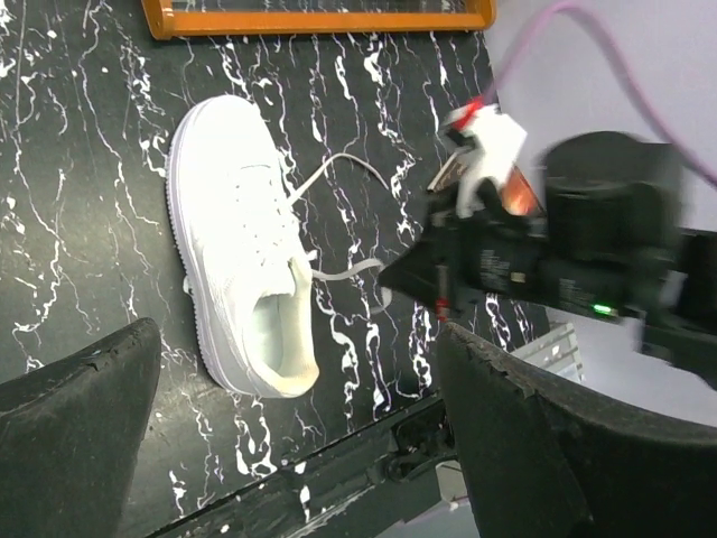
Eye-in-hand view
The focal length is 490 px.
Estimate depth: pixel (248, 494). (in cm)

46.4

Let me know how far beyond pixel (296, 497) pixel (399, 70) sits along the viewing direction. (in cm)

14.6

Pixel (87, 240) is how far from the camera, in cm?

39.5

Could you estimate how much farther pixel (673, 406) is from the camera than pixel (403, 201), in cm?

10.3

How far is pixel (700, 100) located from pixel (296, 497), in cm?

64.5

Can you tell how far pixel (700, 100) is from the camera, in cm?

61.2

